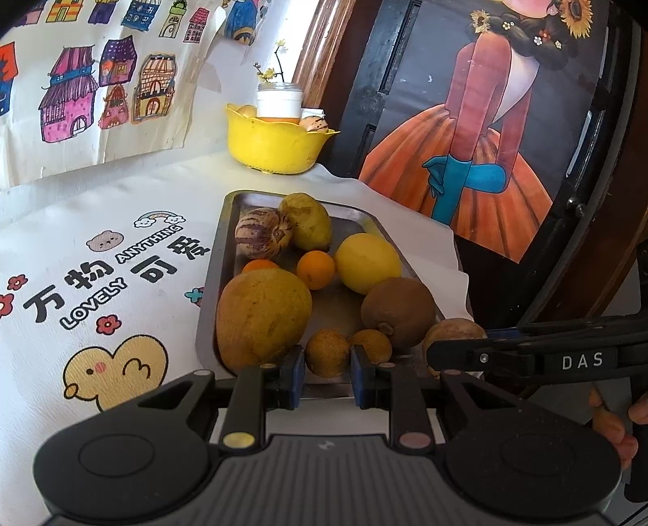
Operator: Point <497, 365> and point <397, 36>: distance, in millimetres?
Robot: 844
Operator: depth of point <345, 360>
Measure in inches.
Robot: 5.7
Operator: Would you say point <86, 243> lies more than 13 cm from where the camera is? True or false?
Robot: True
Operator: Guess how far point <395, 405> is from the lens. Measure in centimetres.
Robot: 7.5
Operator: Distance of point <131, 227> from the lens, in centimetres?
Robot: 25.2
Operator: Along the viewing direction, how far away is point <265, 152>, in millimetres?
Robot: 451
